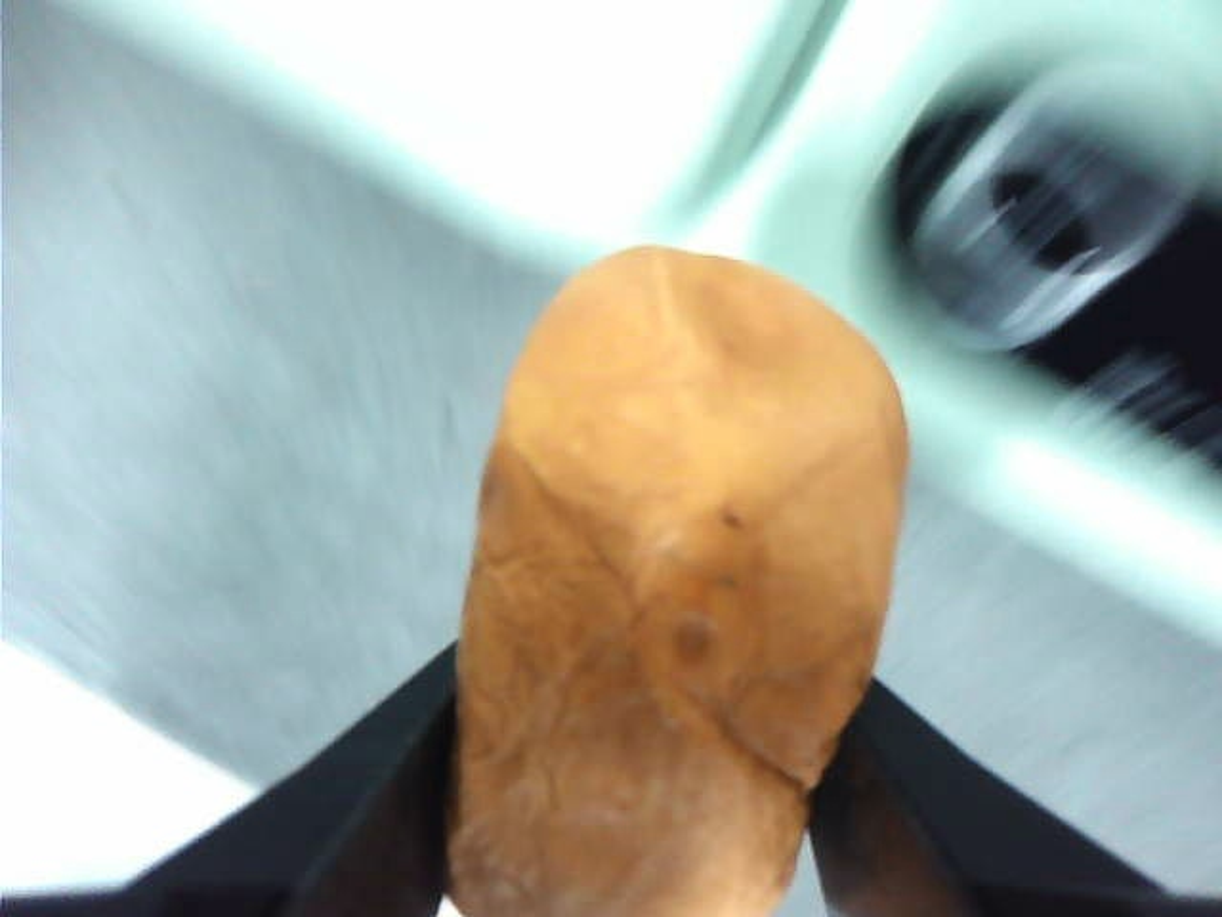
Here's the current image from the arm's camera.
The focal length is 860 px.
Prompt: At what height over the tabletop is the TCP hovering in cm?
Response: 12.5 cm

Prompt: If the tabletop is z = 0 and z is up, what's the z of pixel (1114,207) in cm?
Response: 5.9 cm

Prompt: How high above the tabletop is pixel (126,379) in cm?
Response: 0.0 cm

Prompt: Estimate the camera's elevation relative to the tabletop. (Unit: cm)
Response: 23.7 cm

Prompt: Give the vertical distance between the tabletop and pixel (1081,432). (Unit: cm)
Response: 5.5 cm

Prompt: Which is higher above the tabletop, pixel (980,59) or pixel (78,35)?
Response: pixel (980,59)

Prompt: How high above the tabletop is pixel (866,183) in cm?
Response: 5.9 cm

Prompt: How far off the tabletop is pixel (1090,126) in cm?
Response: 5.9 cm

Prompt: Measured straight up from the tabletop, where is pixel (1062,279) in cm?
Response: 6.4 cm

